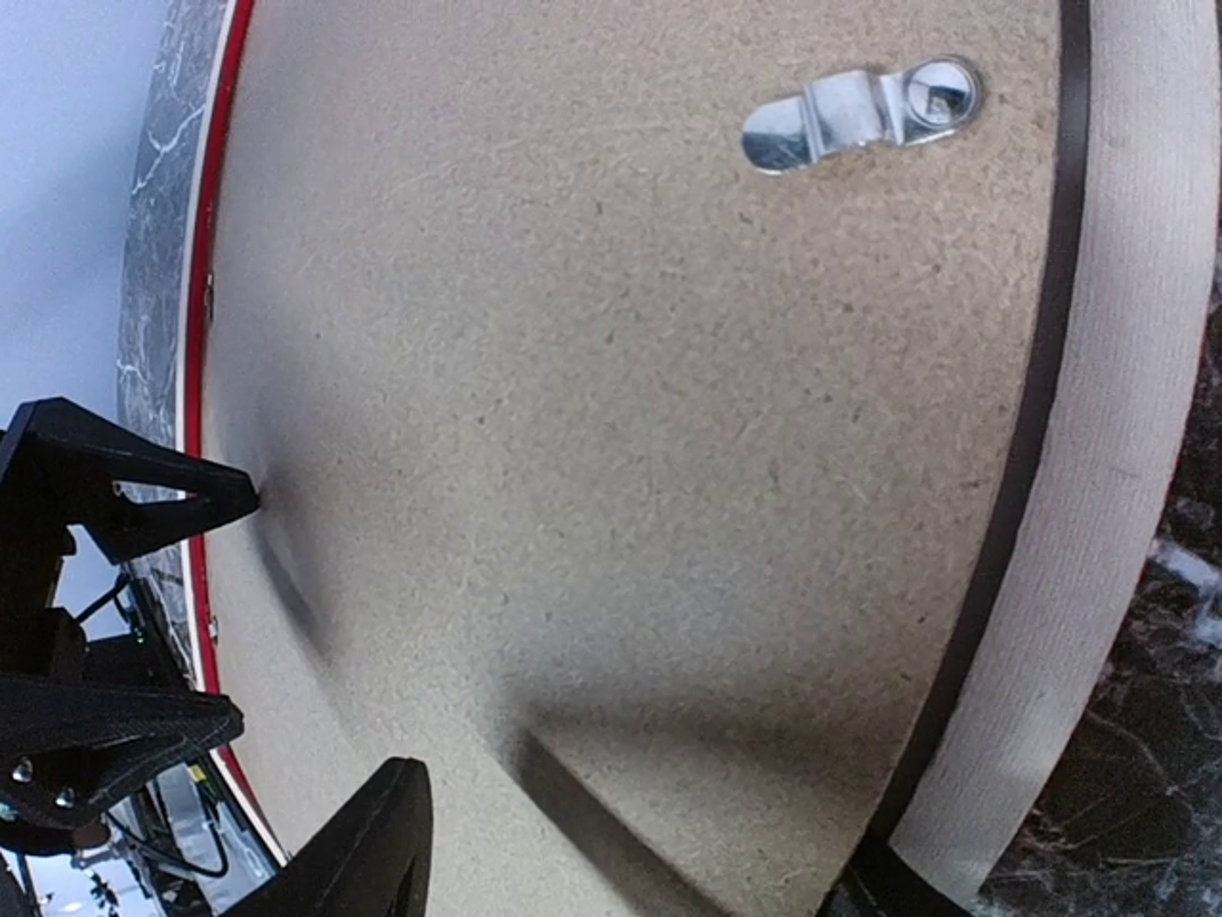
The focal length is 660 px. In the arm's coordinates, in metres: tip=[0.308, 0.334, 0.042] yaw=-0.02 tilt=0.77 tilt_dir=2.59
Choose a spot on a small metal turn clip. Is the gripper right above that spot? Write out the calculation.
Small metal turn clip: pixel (850, 109)
Going straight down, the gripper lands at: (611, 782)
Offset right in the picture ≈ 0.037 m
Offset up in the picture ≈ 0.093 m
Picture right, in the arm's axes = (cos(yaw), sin(yaw)) = (cos(-0.02), sin(-0.02)) = (1.000, -0.020)
Picture up, in the arm's axes = (-sin(yaw), cos(yaw)) = (0.020, 1.000)
Move = offset right × picture right + offset up × picture up = 0.037 × (1.000, -0.020) + 0.093 × (0.020, 1.000) = (0.039, 0.092) m
Goal = tip + move = (0.308, 0.334) + (0.039, 0.092) = (0.347, 0.426) m
Distance to move = √(0.039² + 0.092²) = 0.100 m
Lined up (within 0.02 m)? 0.100 ≥ 0.02, so no
